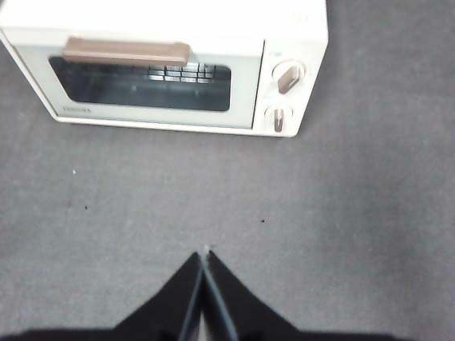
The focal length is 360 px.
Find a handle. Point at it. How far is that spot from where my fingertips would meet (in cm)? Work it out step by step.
Where the fingertips would meet: at (205, 259), depth ≈ 13.4 cm
Handle: at (80, 49), depth ≈ 37.9 cm
Ahead = object depth − fingertip depth = 37.9 − 13.4 = 24.5 cm
Right of the fingertips ≈ -13.2 cm
Down from the fingertips ≈ -17.3 cm
Total distance = √(ahead² + right² + down²) = √(24.5² + (-13.2)² + (-17.3)²) = 32.8 cm
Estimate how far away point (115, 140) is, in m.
0.556
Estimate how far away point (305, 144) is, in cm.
55.1
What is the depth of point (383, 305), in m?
0.450
